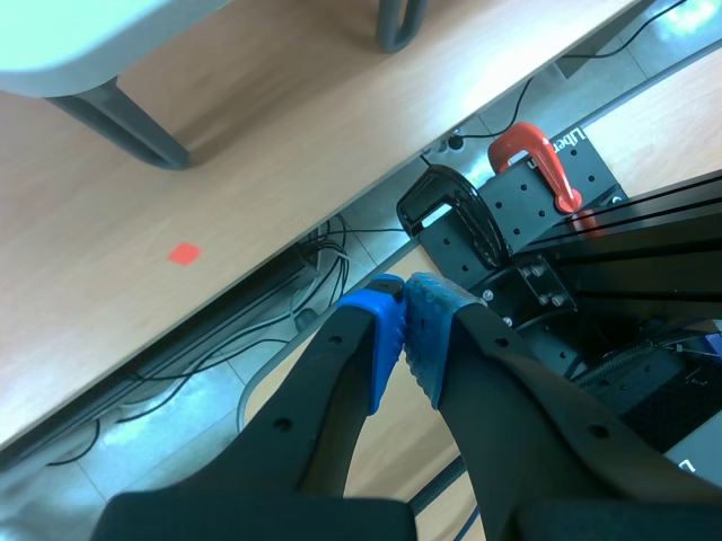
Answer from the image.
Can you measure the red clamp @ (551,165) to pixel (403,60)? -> 177 millimeters
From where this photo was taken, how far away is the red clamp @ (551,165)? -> 405 millimeters
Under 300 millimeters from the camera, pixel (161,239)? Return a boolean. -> false
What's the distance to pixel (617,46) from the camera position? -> 1255 millimeters
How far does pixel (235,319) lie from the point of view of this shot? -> 623 millimeters
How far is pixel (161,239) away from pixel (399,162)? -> 241 millimeters
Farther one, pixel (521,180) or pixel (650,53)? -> pixel (650,53)
